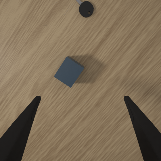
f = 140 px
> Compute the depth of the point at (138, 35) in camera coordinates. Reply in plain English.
It's 0.231m away.
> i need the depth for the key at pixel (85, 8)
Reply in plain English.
It's about 0.222m away.
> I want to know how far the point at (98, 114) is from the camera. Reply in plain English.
It's about 0.261m away.
